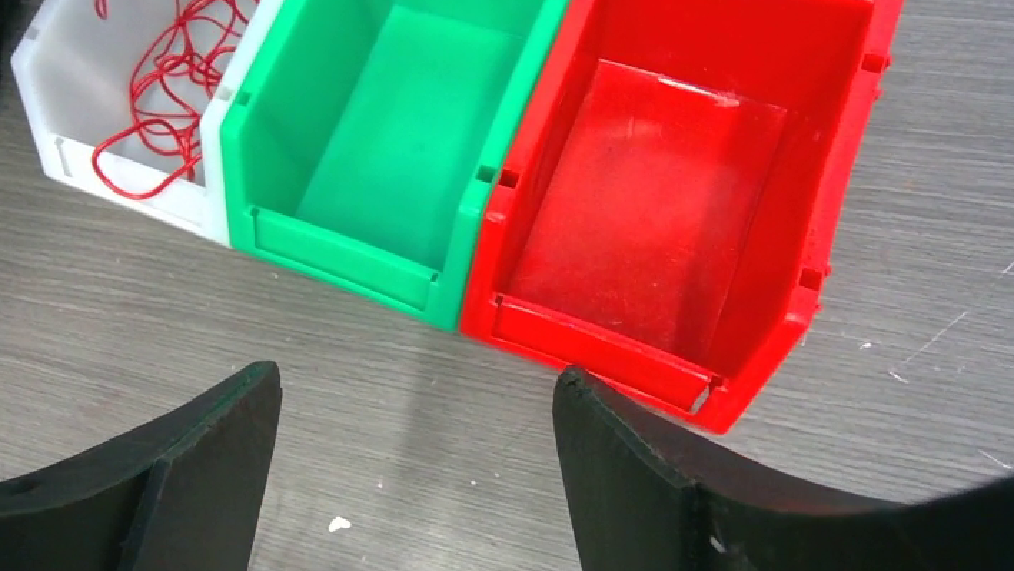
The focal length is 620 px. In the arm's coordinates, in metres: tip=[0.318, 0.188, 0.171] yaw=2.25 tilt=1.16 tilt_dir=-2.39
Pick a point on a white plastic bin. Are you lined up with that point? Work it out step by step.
White plastic bin: at (80, 52)
Spot straight below the gripper: (471, 431)
Error right in the picture ≈ -0.190 m
Error up in the picture ≈ 0.190 m
Picture right, in the arm's axes = (cos(yaw), sin(yaw)) = (cos(2.25), sin(2.25)) = (-0.628, 0.778)
Picture up, in the arm's axes = (-sin(yaw), cos(yaw)) = (-0.778, -0.628)
Move = error right × picture right + error up × picture up = -0.190 × (-0.628, 0.778) + 0.190 × (-0.778, -0.628) = (-0.029, -0.267) m
Goal = tip + move = (0.318, 0.188) + (-0.029, -0.267) = (0.289, -0.079) m
Length of the move = √((-0.029)² + (-0.267)²) = 0.269 m
Lined up (within 0.02 m)? 0.269 ≥ 0.02, so no
